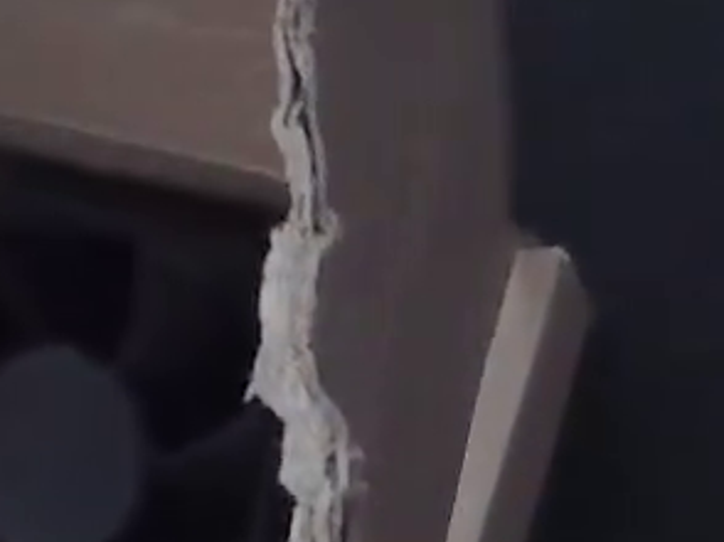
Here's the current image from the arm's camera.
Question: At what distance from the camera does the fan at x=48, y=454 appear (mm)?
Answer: It's roughly 260 mm from the lens.

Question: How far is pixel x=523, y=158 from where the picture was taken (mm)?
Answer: Estimated at 270 mm.

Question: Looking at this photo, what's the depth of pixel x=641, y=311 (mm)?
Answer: Its depth is about 261 mm.

